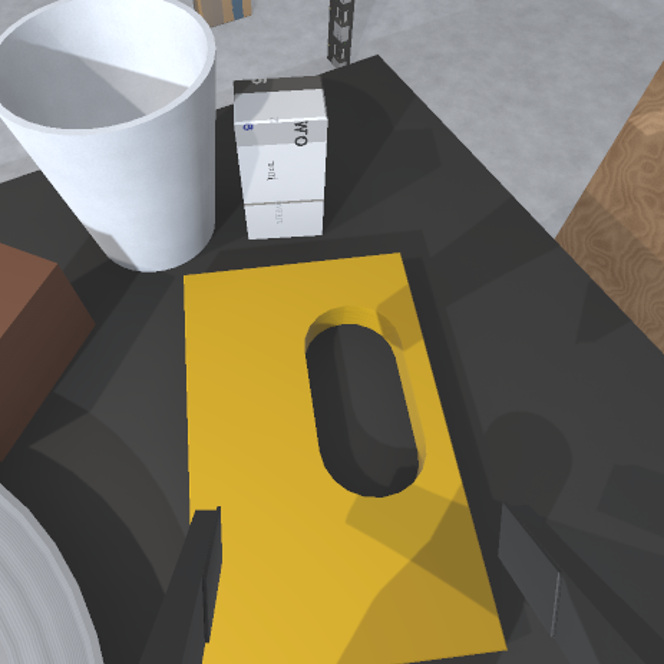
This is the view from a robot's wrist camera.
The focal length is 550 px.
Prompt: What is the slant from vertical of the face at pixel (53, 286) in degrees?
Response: 0

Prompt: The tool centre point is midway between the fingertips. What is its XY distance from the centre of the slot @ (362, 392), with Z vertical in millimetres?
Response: 65

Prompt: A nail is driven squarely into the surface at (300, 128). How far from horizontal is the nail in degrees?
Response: 1

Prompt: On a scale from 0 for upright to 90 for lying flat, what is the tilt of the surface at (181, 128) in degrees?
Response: 8

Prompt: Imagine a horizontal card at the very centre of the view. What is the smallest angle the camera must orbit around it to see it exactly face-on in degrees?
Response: 31

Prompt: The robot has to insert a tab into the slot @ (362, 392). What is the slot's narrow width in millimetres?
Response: 42

